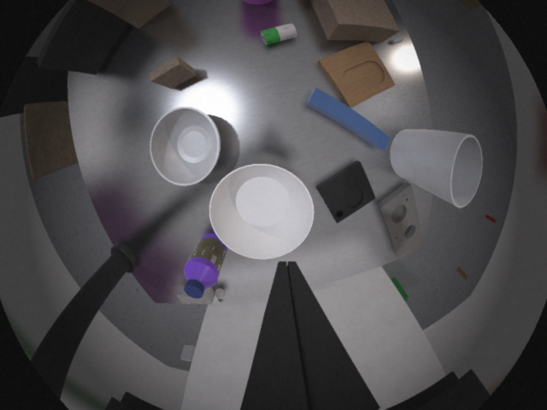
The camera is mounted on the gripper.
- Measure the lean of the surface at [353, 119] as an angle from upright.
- About 90°
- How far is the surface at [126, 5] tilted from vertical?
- About 0°
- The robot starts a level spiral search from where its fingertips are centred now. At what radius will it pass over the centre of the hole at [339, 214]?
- About 12 centimeters
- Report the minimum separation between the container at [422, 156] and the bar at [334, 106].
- About 2 centimeters
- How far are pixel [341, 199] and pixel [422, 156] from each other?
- About 15 centimeters
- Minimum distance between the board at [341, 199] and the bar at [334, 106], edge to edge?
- About 4 centimeters
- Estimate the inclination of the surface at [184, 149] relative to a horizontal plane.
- About 3°
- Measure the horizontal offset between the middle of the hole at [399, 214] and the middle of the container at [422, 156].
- About 12 centimeters
